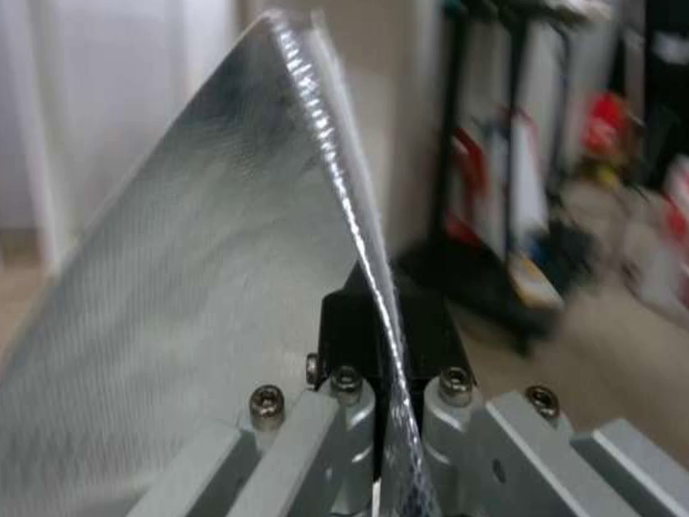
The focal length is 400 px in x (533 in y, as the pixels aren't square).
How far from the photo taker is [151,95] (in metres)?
1.01

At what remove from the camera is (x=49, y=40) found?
96.9cm

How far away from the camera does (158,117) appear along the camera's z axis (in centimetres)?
97.8

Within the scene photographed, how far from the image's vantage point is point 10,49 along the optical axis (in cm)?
107.4

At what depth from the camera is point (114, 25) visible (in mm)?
959

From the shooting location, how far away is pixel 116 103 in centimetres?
97.7

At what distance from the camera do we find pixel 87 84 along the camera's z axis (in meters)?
1.01

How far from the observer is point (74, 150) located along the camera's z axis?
0.83 meters

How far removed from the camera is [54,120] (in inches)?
35.37
